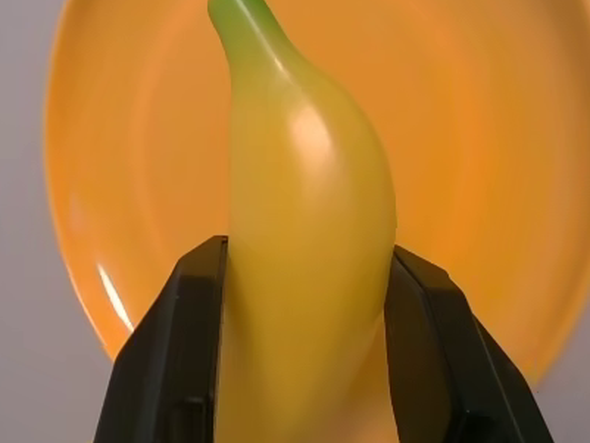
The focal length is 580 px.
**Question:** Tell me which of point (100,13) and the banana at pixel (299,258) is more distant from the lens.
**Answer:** Point (100,13)

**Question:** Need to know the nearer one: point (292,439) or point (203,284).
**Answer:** Point (203,284)

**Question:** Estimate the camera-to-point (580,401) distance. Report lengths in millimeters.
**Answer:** 147 mm

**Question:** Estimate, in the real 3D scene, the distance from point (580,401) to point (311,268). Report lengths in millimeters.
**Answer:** 85 mm

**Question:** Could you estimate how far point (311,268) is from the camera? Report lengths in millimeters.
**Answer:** 110 mm

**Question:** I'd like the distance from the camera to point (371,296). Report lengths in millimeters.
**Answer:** 116 mm

